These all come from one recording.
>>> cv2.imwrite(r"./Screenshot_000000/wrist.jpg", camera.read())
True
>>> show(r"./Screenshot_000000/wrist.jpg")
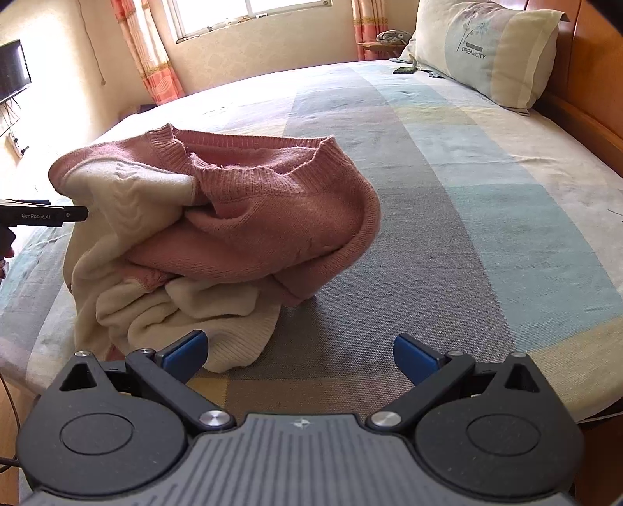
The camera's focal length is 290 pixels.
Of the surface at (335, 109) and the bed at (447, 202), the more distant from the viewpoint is the surface at (335, 109).
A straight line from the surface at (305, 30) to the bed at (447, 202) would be 220.2 cm long.
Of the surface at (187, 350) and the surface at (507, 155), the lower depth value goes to the surface at (187, 350).
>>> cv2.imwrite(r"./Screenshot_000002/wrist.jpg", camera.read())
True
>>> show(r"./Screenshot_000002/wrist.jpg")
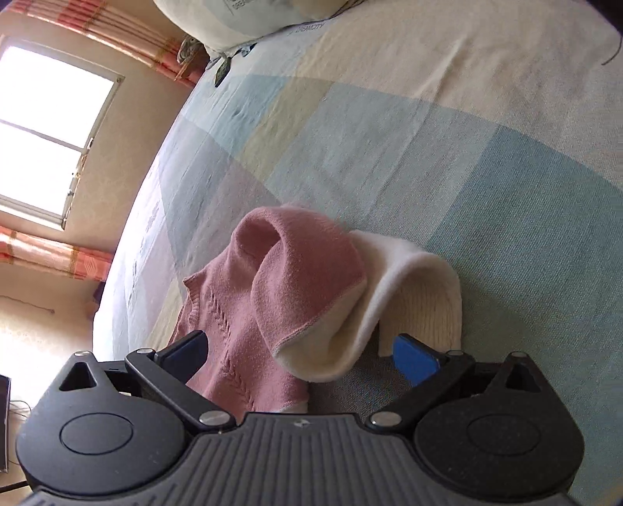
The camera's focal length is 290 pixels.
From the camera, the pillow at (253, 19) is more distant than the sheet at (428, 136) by 25.1 cm.
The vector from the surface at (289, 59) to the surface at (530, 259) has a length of 49.6 cm.
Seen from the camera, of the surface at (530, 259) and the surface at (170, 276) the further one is the surface at (170, 276).
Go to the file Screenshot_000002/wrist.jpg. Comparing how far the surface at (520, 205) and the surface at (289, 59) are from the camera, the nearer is the surface at (520, 205).
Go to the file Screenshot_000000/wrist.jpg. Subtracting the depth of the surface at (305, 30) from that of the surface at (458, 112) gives -116.7 cm.
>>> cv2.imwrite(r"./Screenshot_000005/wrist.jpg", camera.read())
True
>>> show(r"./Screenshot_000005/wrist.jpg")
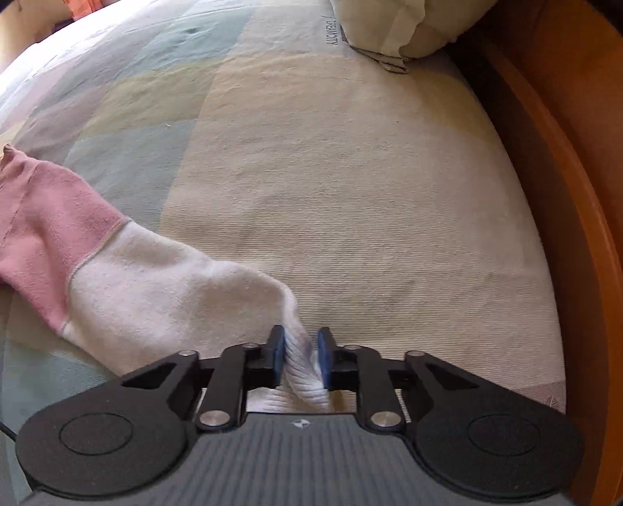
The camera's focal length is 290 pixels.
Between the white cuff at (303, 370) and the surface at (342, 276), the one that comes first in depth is the white cuff at (303, 370).
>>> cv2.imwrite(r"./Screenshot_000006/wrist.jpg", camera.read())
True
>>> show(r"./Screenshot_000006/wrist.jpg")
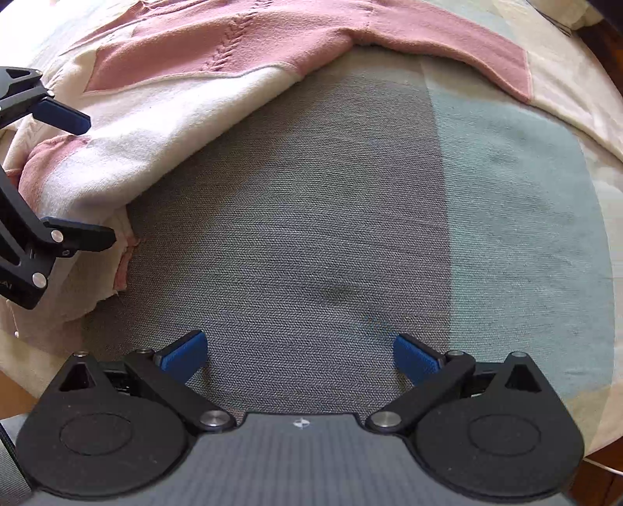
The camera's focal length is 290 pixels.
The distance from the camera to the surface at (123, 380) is 7.9 cm.
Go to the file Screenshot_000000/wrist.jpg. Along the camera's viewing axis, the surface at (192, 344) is 11.4 cm out.
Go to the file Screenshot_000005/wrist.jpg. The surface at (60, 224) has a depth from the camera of 18.3 cm.
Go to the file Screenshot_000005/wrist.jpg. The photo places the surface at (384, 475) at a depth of 4.0 cm.
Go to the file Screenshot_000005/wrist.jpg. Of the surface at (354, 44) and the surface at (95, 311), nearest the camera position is the surface at (95, 311).
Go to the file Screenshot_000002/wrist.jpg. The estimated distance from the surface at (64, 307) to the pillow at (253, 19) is 272.5 cm.
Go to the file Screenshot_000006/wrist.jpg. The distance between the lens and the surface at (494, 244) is 15.7 cm.
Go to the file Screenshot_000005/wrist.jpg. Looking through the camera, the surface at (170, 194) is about 20.5 cm away.
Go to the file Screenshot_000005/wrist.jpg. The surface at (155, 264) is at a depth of 16.3 cm.
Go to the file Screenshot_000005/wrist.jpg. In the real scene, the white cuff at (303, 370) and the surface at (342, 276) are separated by 6.8 cm, point to point.
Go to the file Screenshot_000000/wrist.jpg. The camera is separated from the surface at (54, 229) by 49.4 cm.
